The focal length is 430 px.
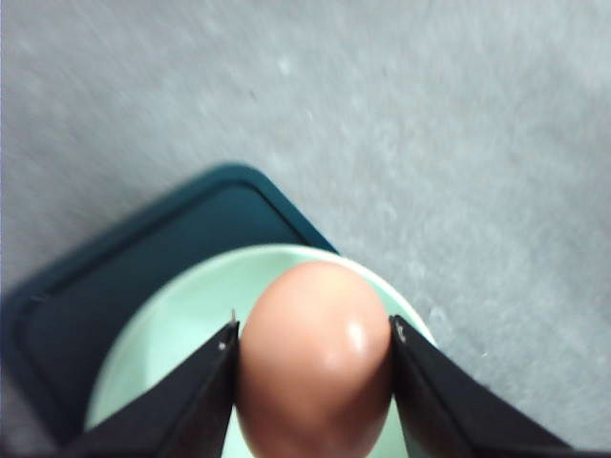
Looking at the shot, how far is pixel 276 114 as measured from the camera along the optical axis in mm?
307

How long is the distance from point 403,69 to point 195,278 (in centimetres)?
25.2

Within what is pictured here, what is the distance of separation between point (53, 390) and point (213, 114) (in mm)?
188

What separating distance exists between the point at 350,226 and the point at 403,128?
3.74 inches

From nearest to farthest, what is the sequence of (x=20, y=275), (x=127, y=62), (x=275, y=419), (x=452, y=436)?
(x=452, y=436) < (x=275, y=419) < (x=20, y=275) < (x=127, y=62)

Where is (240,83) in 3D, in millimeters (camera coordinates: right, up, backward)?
(-56, 105, -314)

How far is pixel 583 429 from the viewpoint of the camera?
0.24 metres

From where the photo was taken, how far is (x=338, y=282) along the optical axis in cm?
11.6

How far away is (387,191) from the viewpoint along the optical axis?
0.29m

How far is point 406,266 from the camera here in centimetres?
27.1

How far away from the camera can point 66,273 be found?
0.23m

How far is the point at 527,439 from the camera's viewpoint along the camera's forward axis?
0.07 meters

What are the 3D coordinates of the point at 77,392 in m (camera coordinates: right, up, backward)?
(-0.115, -0.079, -0.209)

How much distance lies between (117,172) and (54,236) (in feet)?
0.17

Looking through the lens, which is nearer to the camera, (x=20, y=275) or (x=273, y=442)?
(x=273, y=442)

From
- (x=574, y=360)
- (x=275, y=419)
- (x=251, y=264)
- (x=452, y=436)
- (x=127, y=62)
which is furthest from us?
(x=127, y=62)

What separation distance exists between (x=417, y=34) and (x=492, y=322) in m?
0.25

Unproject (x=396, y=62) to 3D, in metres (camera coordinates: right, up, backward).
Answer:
(0.063, 0.134, -0.350)

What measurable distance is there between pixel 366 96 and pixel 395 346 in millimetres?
254

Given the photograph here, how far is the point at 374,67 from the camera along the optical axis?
13.54 inches

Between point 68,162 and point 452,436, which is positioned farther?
point 68,162

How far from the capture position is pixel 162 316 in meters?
0.18

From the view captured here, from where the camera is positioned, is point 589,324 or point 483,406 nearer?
point 483,406
